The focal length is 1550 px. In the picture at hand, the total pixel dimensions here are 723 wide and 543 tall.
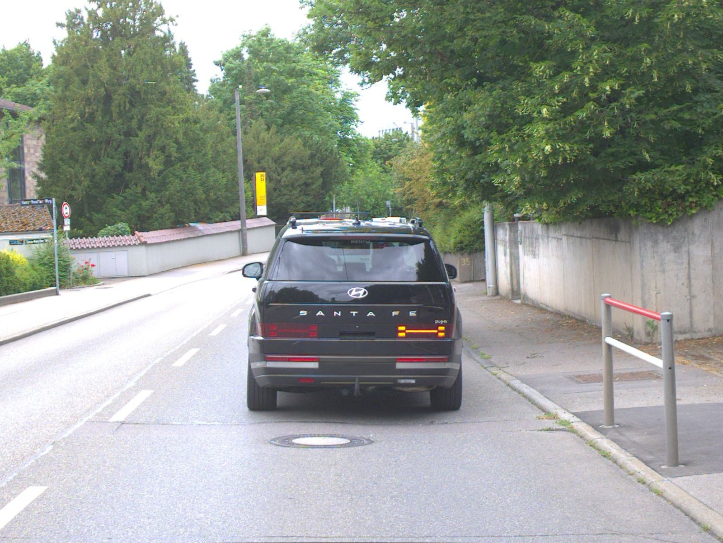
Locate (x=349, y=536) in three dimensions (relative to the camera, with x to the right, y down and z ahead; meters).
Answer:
(-0.07, 1.40, 8.22)

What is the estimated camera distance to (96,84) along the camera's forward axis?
73.3m

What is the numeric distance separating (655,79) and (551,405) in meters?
5.78

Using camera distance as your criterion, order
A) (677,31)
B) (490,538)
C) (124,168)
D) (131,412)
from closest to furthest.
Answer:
(490,538), (131,412), (677,31), (124,168)

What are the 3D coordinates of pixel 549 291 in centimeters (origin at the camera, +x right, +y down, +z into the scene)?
(343, 36, 2835)

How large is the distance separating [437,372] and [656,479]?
3078mm

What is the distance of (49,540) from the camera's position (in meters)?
8.12

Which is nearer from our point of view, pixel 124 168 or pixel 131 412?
pixel 131 412

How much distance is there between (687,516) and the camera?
8647mm

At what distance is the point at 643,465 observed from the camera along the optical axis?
1040 cm

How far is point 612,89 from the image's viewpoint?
1838cm

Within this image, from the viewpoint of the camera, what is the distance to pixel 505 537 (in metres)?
8.18

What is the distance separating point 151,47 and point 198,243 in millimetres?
9801

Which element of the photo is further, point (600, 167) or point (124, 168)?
point (124, 168)

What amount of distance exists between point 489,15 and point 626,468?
10.0 meters

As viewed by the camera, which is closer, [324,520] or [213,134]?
[324,520]

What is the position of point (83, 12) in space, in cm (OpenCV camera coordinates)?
(-1362, -1260, 7563)

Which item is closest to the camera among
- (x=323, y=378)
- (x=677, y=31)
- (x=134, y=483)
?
(x=134, y=483)

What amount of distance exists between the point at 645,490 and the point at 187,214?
64.5m

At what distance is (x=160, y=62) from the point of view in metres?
73.3

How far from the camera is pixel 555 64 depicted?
2268 centimetres

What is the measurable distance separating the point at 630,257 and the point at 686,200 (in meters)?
1.94

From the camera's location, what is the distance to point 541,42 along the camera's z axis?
21.4 m
